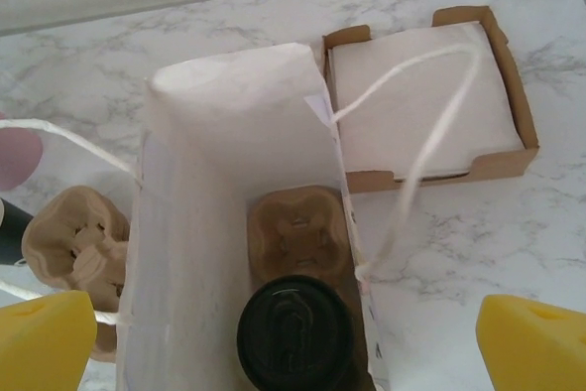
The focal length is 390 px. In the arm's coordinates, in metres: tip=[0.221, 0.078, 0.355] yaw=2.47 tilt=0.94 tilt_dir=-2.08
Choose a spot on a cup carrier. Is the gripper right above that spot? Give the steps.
Cup carrier: pixel (298, 233)
Going straight down, the gripper lands at: (351, 352)
Error right in the picture ≈ -0.058 m
Error up in the picture ≈ 0.128 m
Picture right, in the arm's axes = (cos(yaw), sin(yaw)) = (cos(2.47), sin(2.47)) = (-0.783, 0.622)
Picture up, in the arm's axes = (-sin(yaw), cos(yaw)) = (-0.622, -0.783)
Move = error right × picture right + error up × picture up = -0.058 × (-0.783, 0.622) + 0.128 × (-0.622, -0.783) = (-0.034, -0.136) m
Target = tip + move = (0.221, 0.078) + (-0.034, -0.136) = (0.187, -0.058) m
Distance to move = √((-0.034)² + (-0.136)²) = 0.140 m
Lined up (within 0.02 m)? 0.140 ≥ 0.02, so no
